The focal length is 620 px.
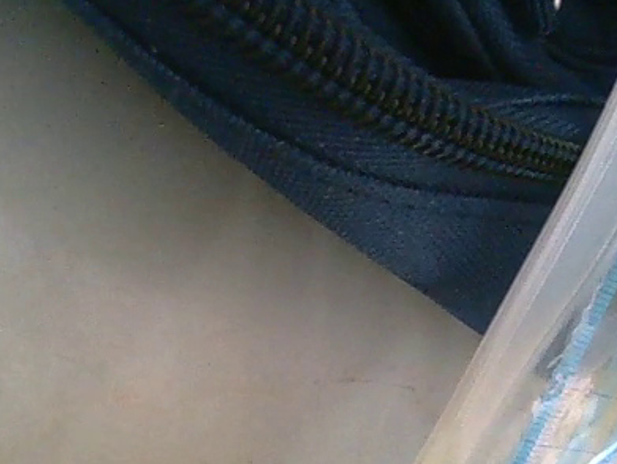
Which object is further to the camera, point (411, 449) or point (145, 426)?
point (411, 449)

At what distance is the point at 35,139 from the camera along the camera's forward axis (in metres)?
0.09

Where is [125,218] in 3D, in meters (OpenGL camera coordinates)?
(-0.028, 0.002, -0.097)

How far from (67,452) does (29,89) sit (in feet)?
0.17

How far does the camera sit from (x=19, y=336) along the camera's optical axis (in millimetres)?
87

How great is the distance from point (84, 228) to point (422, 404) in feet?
0.25

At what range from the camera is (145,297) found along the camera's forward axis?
0.10m

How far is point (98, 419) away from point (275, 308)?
3.5cm

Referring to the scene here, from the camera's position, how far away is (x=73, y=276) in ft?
0.30

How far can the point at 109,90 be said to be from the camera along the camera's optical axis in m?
0.10

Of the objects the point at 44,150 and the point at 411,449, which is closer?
the point at 44,150

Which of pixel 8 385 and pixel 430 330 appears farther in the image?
pixel 430 330

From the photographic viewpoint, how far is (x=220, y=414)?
103 mm

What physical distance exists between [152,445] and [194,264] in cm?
2.9

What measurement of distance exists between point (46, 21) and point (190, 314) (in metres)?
0.05

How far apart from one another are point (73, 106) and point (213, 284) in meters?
0.03

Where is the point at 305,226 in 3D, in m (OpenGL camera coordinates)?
(0.000, 0.001, -0.117)

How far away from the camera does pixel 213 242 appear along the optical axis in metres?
0.11

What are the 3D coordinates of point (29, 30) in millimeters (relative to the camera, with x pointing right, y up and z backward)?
(-39, 28, -93)

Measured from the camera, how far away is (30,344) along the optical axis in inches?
3.44

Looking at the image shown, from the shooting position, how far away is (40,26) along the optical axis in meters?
0.09
